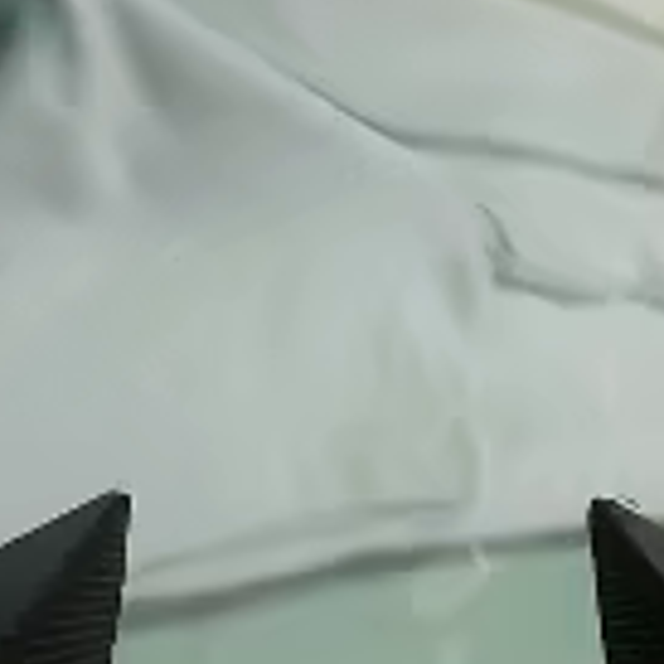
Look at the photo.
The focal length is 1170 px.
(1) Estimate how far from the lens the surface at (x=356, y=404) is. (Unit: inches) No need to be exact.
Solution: 13 in
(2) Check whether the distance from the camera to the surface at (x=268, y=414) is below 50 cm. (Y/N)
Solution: Y
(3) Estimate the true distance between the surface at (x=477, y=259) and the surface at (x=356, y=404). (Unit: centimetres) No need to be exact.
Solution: 6 cm
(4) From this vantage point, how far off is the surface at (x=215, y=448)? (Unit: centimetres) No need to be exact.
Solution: 30 cm
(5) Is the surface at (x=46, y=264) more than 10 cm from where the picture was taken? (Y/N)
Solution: Y
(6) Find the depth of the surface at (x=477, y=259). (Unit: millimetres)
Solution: 352 mm
